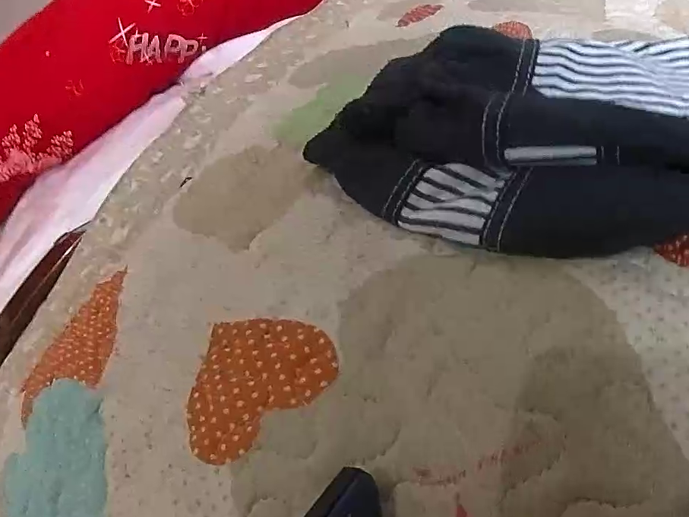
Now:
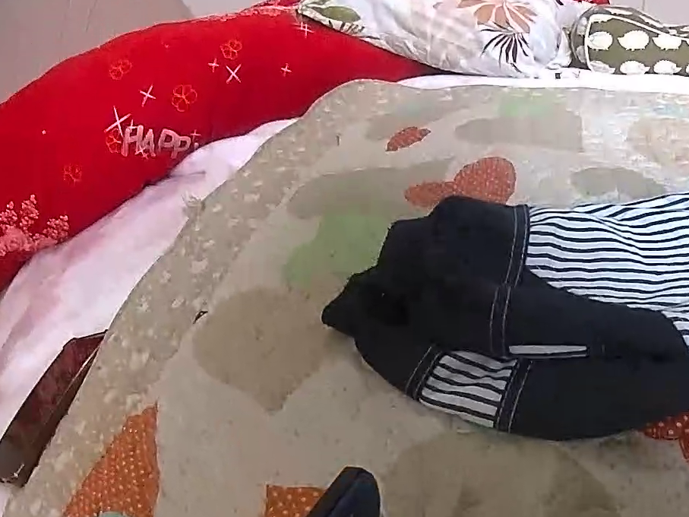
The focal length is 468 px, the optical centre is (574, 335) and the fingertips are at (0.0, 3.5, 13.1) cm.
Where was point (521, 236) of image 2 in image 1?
[528, 56]
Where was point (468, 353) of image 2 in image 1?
[456, 165]
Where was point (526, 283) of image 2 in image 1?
[531, 96]
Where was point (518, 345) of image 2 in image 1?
[515, 148]
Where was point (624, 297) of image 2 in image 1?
[645, 109]
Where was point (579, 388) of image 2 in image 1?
[587, 201]
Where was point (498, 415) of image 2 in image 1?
[486, 228]
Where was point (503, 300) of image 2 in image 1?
[500, 102]
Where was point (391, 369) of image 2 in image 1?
[370, 195]
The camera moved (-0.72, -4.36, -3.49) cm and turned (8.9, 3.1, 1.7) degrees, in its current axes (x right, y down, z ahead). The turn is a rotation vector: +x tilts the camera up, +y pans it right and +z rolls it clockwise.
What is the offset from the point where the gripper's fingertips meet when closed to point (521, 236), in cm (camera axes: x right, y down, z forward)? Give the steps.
Match in image 1: (528, 56)
Lens distortion: too large to triangulate
Estimated depth ≈ 23.3 cm
Right of the camera = (x - centre x) * depth / focal length = (521 - 574) * 23.3 / 468 = -2.6 cm
Down from the camera = (y - centre y) * depth / focal length = (236 - 335) * 23.3 / 468 = -4.9 cm
Offset = (right, down, depth) - fingertips = (-2.6, -4.9, 23.3) - (0.0, 3.5, 13.1) = (-2.6, -8.4, 10.2) cm
Would the fingertips close on that exact spot? no
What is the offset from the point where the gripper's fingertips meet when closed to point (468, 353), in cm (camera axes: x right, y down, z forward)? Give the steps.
Match in image 1: (456, 165)
Lens distortion: too large to triangulate
Estimated depth ≈ 20.2 cm
Right of the camera = (x - centre x) * depth / focal length = (468 - 574) * 20.2 / 468 = -4.6 cm
Down from the camera = (y - centre y) * depth / focal length = (353 - 335) * 20.2 / 468 = 0.8 cm
Offset = (right, down, depth) - fingertips = (-4.6, 0.8, 20.2) - (0.0, 3.5, 13.1) = (-4.6, -2.7, 7.1) cm
Would the fingertips close on that exact spot? no
